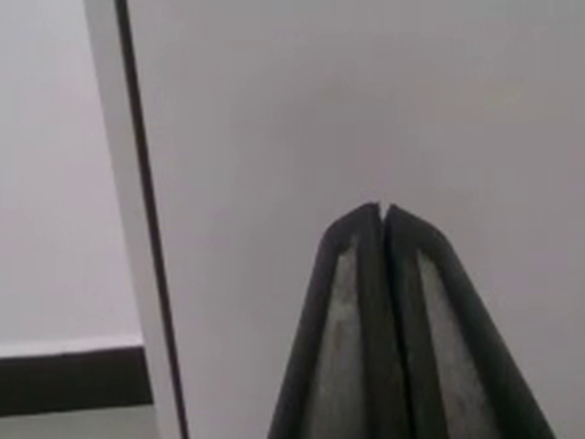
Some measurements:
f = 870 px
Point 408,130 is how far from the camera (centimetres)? 29.1 cm
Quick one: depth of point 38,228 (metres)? 0.649 m
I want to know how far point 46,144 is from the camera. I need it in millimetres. 606 mm
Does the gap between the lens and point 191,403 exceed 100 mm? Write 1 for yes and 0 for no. 1
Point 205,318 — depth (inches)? 12.9 in
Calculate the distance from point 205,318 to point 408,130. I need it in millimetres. 104 mm
